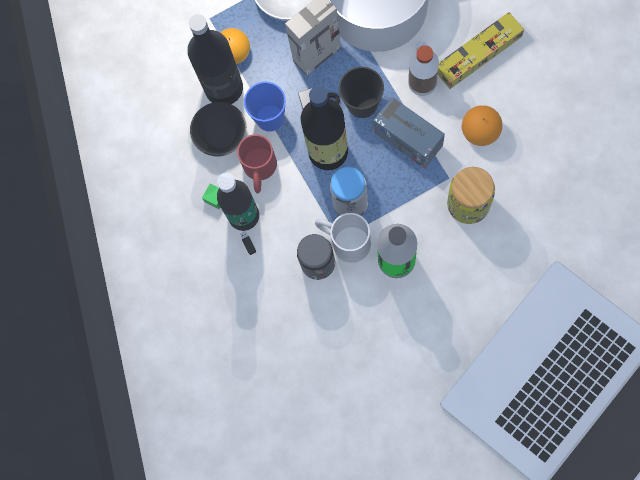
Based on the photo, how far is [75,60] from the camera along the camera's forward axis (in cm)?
216.5

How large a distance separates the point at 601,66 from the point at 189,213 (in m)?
0.83

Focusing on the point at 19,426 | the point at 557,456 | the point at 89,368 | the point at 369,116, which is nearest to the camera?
the point at 89,368

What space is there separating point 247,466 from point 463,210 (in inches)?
23.56

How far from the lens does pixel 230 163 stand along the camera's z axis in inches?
82.54

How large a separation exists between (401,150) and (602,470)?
2.236 ft

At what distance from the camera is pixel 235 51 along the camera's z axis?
2.08 m

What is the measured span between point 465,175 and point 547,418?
1.486 ft

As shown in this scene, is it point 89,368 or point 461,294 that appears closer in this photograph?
point 89,368

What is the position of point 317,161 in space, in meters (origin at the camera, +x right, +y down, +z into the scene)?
(-0.005, -0.146, 2.039)

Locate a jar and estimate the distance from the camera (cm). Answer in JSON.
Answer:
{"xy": [316, 256], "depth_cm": 193.0}

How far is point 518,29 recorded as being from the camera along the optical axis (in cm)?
208.3

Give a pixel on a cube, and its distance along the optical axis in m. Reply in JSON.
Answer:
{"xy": [211, 196], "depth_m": 2.051}

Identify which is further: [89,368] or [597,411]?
[597,411]

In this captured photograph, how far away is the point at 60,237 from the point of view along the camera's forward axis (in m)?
1.84

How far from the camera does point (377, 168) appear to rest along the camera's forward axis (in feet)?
6.81

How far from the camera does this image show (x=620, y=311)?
197.5 centimetres

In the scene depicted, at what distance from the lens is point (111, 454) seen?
1762mm

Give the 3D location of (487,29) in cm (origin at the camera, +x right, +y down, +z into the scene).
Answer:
(31.8, -40.0, 208.7)
